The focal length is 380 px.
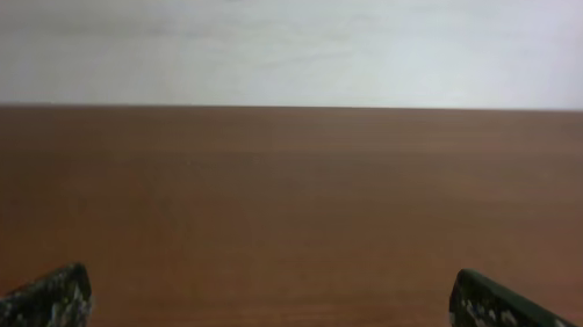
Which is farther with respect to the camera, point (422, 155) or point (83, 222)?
point (422, 155)

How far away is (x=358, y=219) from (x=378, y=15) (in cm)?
33.4

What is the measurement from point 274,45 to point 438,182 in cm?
31.3

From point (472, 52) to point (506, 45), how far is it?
5.4 cm

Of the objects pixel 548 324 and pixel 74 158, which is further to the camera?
pixel 74 158

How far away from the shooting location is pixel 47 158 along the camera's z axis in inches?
18.41

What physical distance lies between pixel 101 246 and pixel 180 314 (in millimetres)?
114

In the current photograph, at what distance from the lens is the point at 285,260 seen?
0.339 metres

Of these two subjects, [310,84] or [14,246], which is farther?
[310,84]

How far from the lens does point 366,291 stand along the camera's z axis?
313 mm

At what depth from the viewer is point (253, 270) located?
1.074 feet

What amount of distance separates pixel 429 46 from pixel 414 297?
1.386 feet

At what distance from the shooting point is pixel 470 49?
59.8 cm

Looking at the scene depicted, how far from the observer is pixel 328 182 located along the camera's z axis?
44.4cm

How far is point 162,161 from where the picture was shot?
0.471 m

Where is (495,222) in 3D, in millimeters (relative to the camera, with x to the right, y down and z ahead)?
(209, 60, 395)

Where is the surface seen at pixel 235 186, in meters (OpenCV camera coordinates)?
(-0.065, 0.026, 0.433)

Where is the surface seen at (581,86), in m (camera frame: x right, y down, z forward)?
(0.487, -0.130, 0.642)

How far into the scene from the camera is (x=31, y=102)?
604 mm

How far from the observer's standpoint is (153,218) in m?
0.378

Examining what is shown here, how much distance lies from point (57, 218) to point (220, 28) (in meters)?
0.345

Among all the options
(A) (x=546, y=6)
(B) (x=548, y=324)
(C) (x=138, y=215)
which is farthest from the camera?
(A) (x=546, y=6)

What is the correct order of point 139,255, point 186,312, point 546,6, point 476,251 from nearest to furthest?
point 186,312
point 139,255
point 476,251
point 546,6
